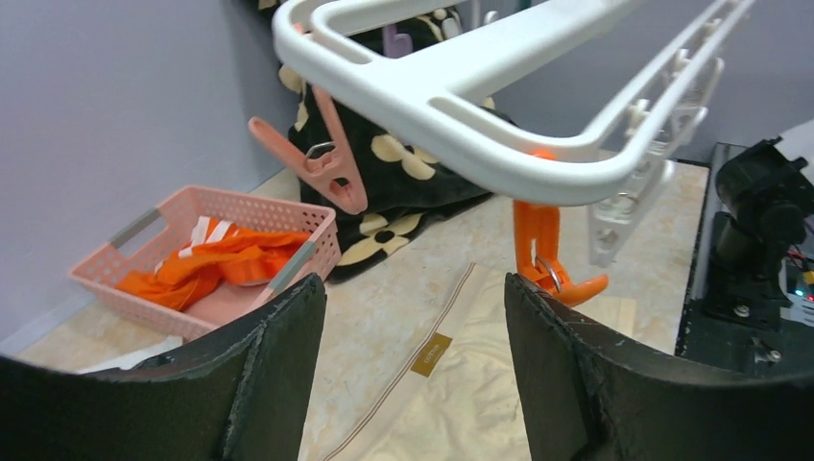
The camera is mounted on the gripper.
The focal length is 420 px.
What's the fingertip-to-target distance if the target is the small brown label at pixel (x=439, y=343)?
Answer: About 0.340 m straight-line.
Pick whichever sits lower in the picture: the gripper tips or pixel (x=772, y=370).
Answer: Pixel (x=772, y=370) is lower in the picture.
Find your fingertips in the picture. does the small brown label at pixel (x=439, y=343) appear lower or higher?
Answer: The small brown label at pixel (x=439, y=343) is lower in the picture.
